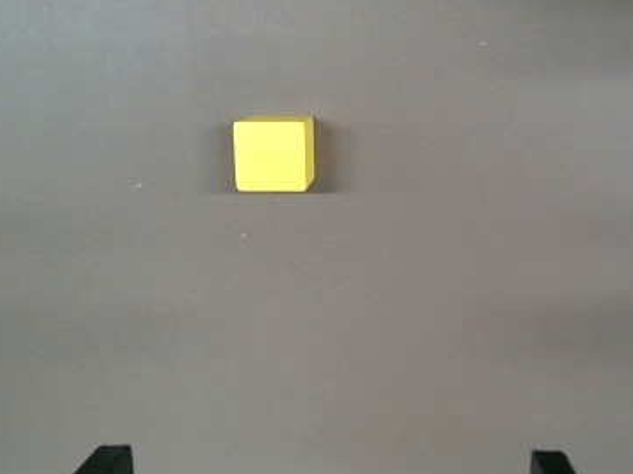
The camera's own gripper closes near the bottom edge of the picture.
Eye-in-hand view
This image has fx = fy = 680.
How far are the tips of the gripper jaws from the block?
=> approximately 331 millimeters
